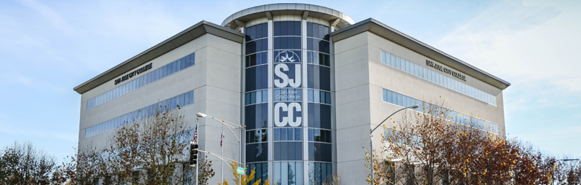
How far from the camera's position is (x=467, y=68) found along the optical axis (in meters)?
66.9

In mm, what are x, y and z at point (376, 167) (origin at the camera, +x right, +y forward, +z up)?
(6805, 43062, -5969)

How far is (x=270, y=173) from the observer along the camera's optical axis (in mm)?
52938

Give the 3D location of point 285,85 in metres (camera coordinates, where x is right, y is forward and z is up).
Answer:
(-0.51, 54.75, 0.70)

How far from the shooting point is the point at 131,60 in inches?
2498

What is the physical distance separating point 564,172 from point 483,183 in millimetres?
37018

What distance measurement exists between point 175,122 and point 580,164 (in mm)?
58751

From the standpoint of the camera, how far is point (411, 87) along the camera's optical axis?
189ft

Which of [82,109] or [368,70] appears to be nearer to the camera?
[368,70]

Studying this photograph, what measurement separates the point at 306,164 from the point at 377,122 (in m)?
7.94

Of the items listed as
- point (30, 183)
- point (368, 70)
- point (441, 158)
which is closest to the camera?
point (441, 158)

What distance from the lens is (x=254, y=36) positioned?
56969 mm

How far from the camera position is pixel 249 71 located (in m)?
56.5

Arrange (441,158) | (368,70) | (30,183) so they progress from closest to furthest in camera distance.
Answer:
(441,158), (368,70), (30,183)

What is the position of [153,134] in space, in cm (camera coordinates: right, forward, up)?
(-1204, 4756, -366)

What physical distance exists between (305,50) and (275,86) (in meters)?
4.81

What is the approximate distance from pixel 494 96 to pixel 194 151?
53946 mm

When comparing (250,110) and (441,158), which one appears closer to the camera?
(441,158)

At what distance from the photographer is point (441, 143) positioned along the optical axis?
42188 mm

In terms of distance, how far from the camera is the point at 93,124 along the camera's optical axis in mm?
70688

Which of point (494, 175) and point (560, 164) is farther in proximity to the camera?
point (560, 164)

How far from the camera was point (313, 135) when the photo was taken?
54062 mm

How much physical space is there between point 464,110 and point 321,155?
69.5 feet
